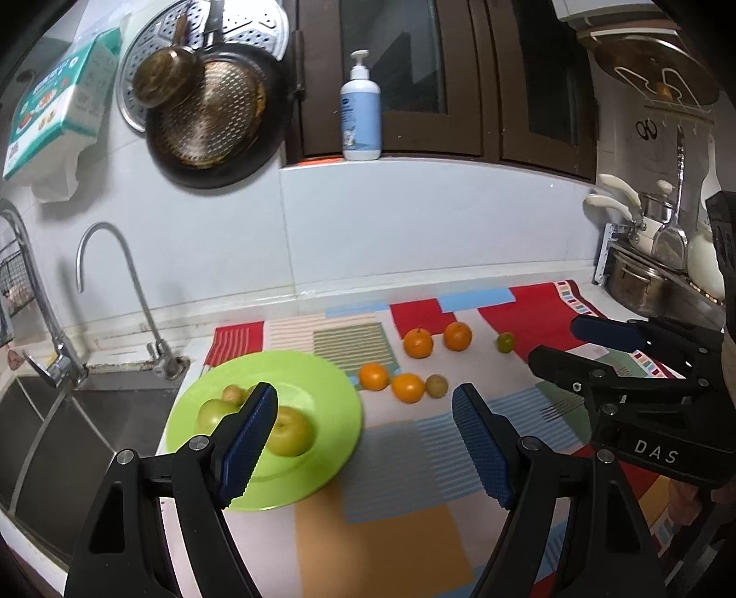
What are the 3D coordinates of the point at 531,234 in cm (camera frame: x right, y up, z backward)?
(33.7, 15.8, -48.5)

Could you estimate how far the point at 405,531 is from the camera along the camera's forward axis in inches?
6.92

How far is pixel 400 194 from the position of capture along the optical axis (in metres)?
0.410

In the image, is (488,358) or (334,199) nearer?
(488,358)

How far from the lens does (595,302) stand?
47.3 centimetres

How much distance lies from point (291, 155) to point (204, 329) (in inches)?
12.99

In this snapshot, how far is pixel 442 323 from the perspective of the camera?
442 mm

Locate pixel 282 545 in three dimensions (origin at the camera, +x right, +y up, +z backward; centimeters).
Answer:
(-6.6, -18.7, -16.2)

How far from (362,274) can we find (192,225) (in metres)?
0.290

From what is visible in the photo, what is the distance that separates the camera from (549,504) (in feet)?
0.151

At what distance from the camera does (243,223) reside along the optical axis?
38.4cm

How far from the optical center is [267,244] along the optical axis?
1.343ft

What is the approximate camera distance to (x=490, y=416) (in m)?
0.087

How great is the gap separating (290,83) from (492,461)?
46.1 cm

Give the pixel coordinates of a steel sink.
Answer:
(91, 413)

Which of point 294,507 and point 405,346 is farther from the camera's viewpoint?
point 405,346

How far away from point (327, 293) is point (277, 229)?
13.2 cm

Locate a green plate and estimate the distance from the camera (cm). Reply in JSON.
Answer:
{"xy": [321, 391], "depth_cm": 31.0}
